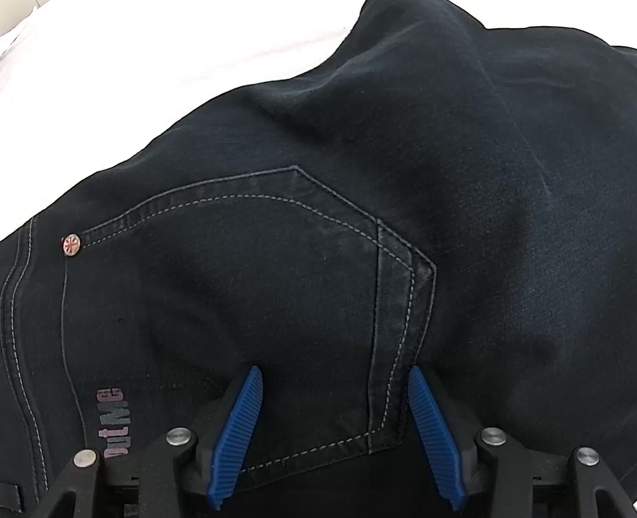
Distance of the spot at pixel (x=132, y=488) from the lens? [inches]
2.4

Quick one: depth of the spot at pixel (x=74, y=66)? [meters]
0.277

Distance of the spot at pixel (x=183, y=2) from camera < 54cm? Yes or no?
Yes

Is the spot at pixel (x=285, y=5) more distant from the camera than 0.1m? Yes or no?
Yes

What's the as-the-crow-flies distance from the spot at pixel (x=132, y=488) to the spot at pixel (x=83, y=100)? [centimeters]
34.2

